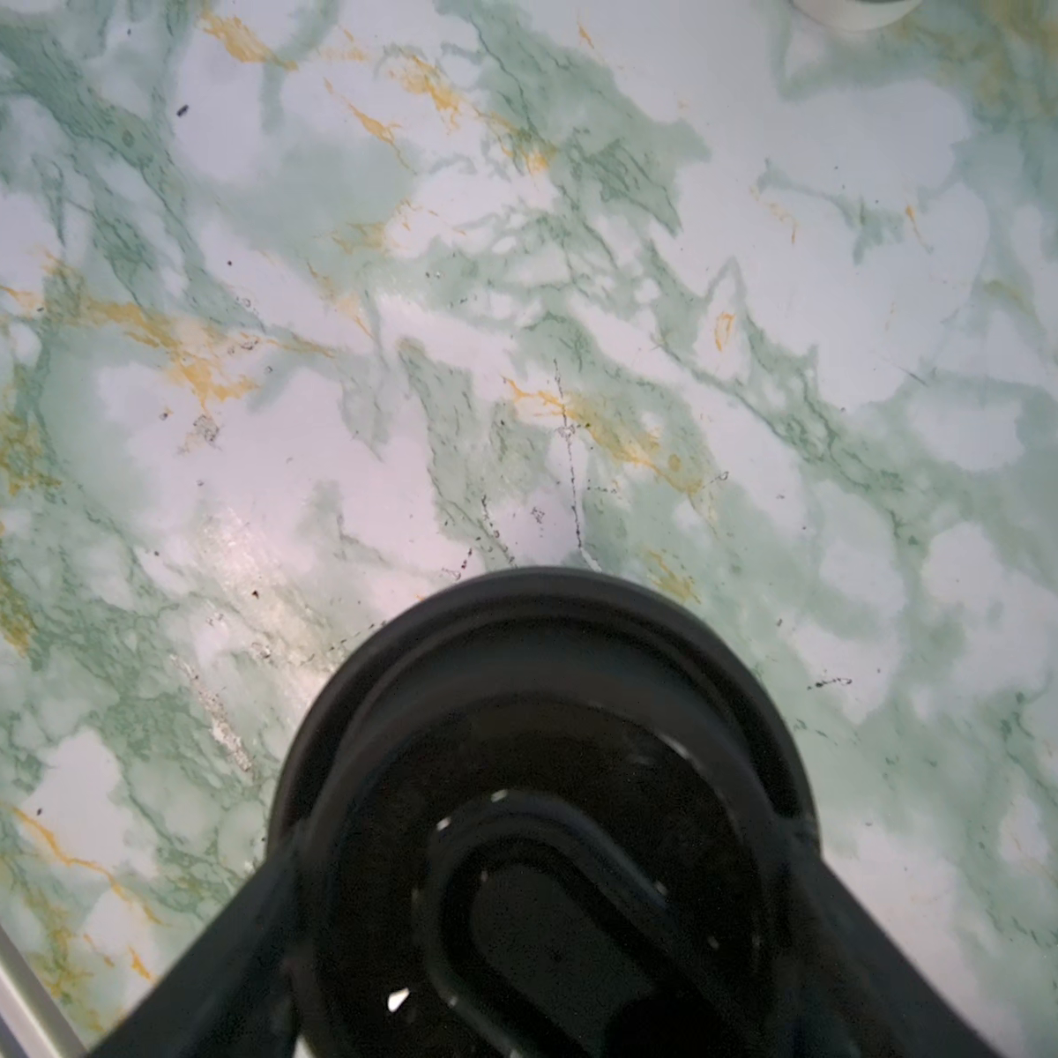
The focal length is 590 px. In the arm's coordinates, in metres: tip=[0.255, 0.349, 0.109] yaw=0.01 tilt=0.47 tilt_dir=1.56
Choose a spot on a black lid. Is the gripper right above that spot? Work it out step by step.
Black lid: at (541, 715)
Where the gripper would land: (517, 854)
Offset right in the picture: about 0.003 m
Offset up in the picture: about 0.026 m
Picture right, in the arm's axes = (cos(yaw), sin(yaw)) = (cos(0.01), sin(0.01)) = (1.000, 0.010)
Picture up, in the arm's axes = (-sin(yaw), cos(yaw)) = (-0.010, 1.000)
Move = offset right * picture right + offset up * picture up = 0.003 * (1.000, 0.010) + 0.026 * (-0.010, 1.000) = (0.003, 0.026) m
Target = tip + move = (0.255, 0.349) + (0.003, 0.026) = (0.258, 0.375) m
Distance to move = sqrt(0.003^2 + 0.026^2) = 0.026 m
Lined up (within 0.02 m)? 0.026 >= 0.02, so no
